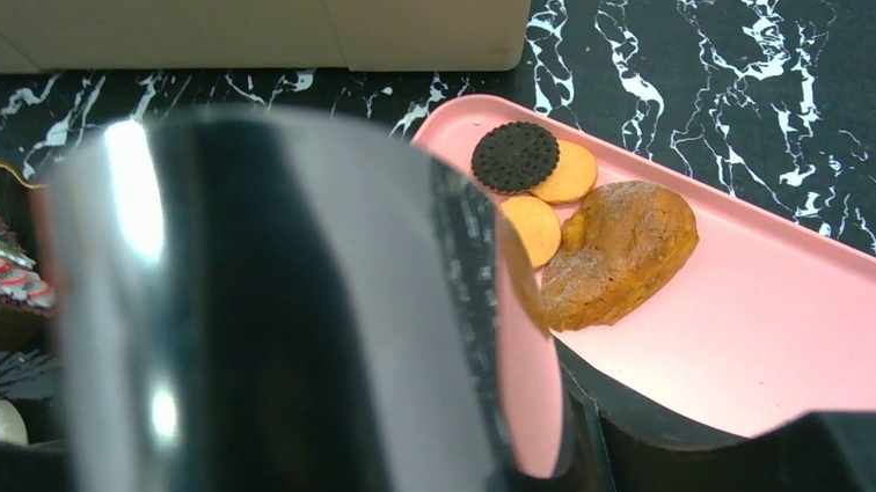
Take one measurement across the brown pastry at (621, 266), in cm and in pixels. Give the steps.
Real span ~ 5.7 cm
Edges: (571, 216), (650, 296)
Apparent span = sqrt((650 - 571)**2 + (296 - 216)**2) = 112 px
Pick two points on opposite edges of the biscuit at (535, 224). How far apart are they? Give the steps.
Real span ~ 3.8 cm
Edges: (519, 196), (552, 255)
Apparent span = sqrt((552 - 519)**2 + (255 - 196)**2) = 68 px
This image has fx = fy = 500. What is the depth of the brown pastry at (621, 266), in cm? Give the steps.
Depth = focal length * real span / apparent span = 500 * 5.7 / 112 = 25.4 cm
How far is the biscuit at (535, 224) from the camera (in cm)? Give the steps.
Depth = focal length * real span / apparent span = 500 * 3.8 / 68 = 27.9 cm
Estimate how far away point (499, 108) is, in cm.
29.6
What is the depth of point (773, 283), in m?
0.262
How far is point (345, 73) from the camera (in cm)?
32.1
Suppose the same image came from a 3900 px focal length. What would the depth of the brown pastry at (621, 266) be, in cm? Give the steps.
Depth = focal length * real span / apparent span = 3900 * 5.7 / 112 = 198.5 cm
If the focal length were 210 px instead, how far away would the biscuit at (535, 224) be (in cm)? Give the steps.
Depth = focal length * real span / apparent span = 210 * 3.8 / 68 = 11.7 cm
